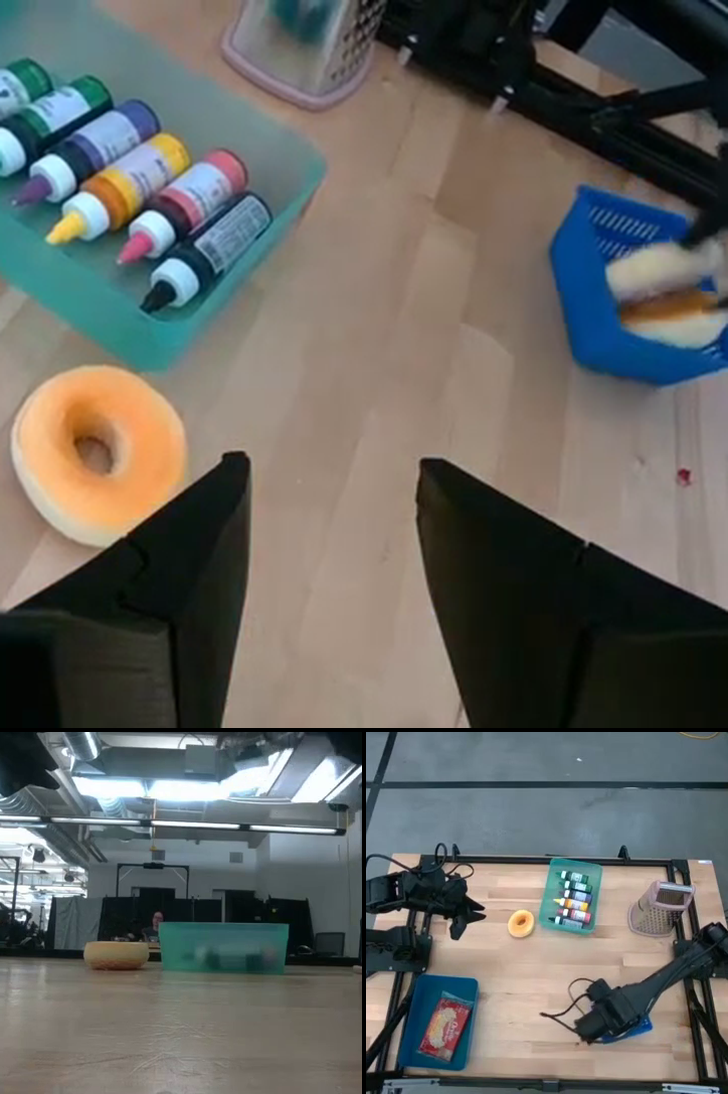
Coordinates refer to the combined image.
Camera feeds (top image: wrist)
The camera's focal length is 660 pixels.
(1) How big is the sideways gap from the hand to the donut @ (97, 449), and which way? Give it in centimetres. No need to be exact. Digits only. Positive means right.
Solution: -10
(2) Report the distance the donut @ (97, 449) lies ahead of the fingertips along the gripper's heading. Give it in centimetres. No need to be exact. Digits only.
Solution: 21
